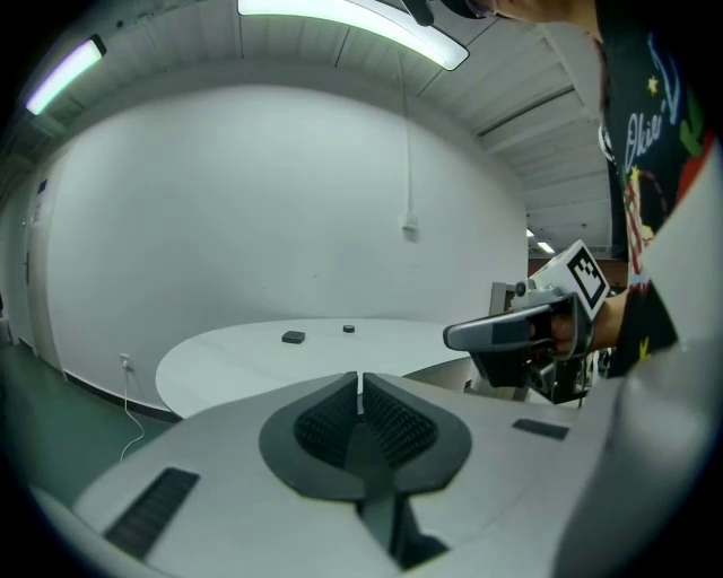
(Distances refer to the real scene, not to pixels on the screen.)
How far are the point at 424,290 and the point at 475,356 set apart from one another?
0.978 m

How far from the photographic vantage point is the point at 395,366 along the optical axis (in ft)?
1.476

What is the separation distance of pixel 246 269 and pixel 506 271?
2206mm

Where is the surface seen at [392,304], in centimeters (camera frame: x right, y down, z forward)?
(19.3, 9.6, 102.1)

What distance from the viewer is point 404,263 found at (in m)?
1.026

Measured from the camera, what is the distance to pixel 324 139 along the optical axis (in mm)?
796

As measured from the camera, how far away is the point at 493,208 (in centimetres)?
131.9

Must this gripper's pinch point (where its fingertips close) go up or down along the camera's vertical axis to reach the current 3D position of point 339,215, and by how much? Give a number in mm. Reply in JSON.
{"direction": "up", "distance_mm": 452}

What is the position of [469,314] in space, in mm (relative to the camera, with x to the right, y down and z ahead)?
(908, 218, 1275)

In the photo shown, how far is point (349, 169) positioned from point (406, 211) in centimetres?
42.6

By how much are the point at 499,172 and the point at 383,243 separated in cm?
182.3

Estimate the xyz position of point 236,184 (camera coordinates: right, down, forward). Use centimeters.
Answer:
(-64.4, -54.1, 68.2)

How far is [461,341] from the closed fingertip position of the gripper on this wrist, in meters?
0.099

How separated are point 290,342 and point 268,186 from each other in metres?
0.778

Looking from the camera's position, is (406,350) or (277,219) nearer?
(406,350)

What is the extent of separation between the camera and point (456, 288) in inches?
47.02

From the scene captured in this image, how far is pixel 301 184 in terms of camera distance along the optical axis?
0.790 metres

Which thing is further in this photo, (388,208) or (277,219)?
(388,208)

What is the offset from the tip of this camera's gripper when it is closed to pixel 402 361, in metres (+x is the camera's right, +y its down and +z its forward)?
(0.118, 0.168, 0.369)

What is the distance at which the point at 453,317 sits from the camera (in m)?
1.211

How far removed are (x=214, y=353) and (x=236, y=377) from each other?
158 mm

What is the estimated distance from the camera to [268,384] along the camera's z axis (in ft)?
1.040

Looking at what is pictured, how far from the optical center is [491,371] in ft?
0.502

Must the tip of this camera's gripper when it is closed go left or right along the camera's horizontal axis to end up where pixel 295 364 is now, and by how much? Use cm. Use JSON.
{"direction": "left", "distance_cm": 18.5}

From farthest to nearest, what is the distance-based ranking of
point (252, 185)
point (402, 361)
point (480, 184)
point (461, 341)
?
point (480, 184) > point (252, 185) > point (402, 361) > point (461, 341)

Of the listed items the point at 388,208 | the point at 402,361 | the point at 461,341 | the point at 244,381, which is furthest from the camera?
the point at 388,208

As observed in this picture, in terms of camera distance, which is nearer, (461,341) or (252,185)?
(461,341)
